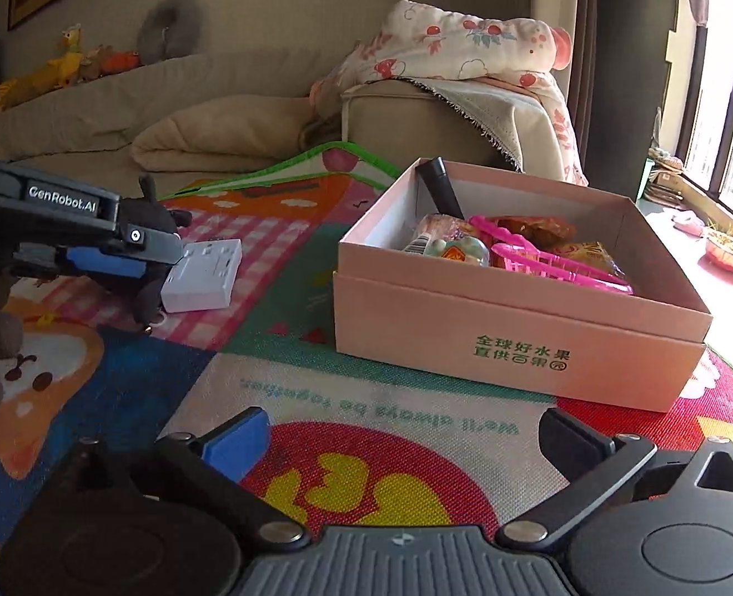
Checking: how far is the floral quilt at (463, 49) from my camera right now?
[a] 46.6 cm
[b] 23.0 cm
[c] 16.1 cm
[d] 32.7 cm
[a]
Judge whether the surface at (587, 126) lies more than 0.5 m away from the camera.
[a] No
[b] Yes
[b]
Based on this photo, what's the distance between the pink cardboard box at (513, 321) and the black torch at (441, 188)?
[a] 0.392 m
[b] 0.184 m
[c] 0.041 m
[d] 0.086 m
[b]
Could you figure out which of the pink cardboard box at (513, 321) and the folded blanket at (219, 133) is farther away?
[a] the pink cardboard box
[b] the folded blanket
[b]
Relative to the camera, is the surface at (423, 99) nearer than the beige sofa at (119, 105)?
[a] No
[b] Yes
[b]
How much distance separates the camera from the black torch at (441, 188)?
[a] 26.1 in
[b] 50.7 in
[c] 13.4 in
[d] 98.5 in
[c]
